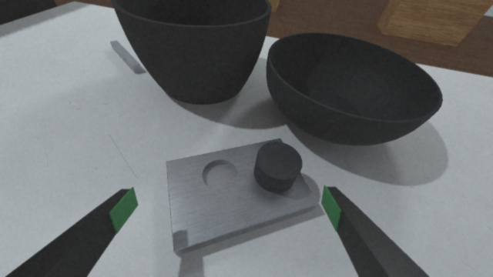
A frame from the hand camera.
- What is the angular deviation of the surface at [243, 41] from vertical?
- 5 degrees.
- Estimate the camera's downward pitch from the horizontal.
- 48 degrees.
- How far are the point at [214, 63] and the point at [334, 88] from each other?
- 6.6 inches.
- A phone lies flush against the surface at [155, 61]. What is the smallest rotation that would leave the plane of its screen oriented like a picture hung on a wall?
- 10 degrees.
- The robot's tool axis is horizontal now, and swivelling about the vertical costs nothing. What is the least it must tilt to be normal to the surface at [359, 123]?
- 1 degree.
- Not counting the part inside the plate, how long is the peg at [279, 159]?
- 0.8 inches.
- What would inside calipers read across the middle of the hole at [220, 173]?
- 1.1 inches.
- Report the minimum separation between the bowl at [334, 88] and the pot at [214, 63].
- 0.4 inches.
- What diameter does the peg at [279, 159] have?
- 1.4 inches.
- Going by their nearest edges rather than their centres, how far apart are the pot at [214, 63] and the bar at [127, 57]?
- 0.9 inches.
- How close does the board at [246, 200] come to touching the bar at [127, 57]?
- 6.5 inches.
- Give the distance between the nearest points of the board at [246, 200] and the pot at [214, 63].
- 2.7 inches.
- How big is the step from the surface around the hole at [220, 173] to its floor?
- 0.2 inches.
